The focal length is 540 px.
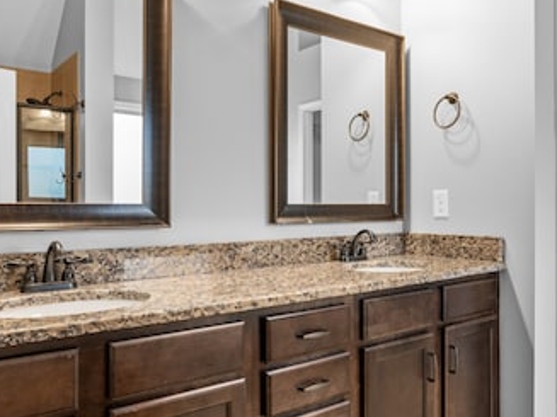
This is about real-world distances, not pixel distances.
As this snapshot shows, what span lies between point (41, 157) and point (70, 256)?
0.32 metres

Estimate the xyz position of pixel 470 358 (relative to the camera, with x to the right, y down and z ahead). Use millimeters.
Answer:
(789, 614, 2163)

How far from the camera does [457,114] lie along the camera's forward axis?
2493 mm

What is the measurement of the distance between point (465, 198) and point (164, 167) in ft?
4.45

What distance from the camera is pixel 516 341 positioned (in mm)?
2242

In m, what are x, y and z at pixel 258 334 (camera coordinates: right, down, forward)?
(-0.06, 0.36, 1.54)

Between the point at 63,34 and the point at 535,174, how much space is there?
6.00ft

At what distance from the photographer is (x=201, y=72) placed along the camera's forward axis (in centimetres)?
209

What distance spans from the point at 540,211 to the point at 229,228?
4.20 ft

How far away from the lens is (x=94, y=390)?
125cm

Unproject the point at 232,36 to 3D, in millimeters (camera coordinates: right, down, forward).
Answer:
(-175, -667, 2173)

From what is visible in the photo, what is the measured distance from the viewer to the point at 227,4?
2.17 meters

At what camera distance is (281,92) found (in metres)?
2.28

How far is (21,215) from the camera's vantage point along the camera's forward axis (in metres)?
1.69

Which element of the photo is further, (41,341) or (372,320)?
(372,320)

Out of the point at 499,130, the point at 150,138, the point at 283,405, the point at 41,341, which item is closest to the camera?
the point at 41,341

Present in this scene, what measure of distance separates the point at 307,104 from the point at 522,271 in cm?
116

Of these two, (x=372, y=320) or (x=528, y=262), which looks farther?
(x=528, y=262)

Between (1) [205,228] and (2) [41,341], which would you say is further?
(1) [205,228]

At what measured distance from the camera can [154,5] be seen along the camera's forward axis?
6.46 feet

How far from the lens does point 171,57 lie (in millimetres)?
1998

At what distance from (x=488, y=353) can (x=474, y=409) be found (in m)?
0.24

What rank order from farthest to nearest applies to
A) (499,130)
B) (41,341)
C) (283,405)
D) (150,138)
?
(499,130)
(150,138)
(283,405)
(41,341)
